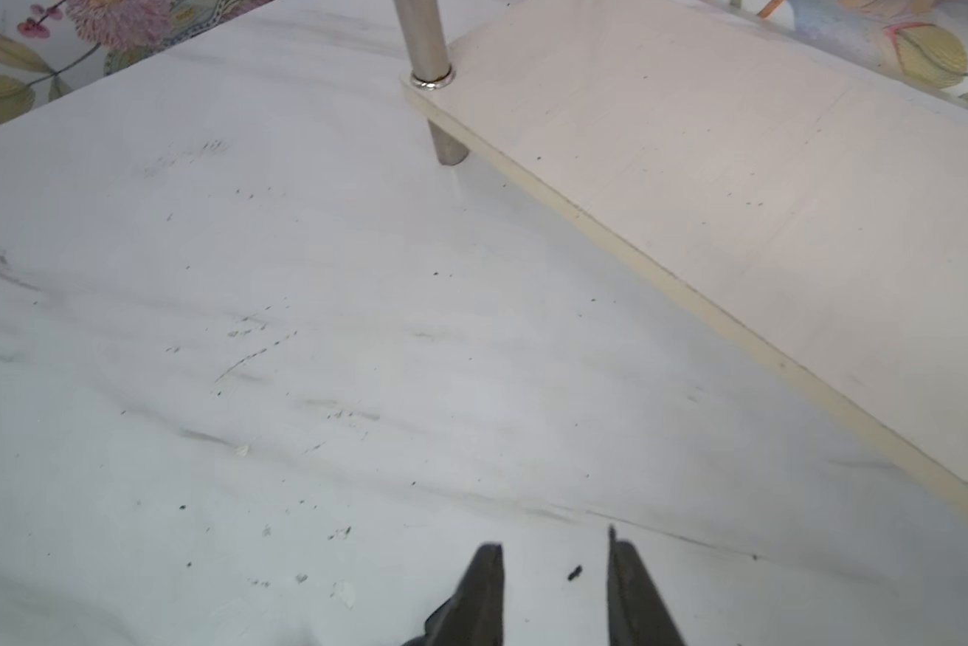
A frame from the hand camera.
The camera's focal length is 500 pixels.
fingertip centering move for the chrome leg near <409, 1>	Left 7.9 centimeters, then up 9.6 centimeters
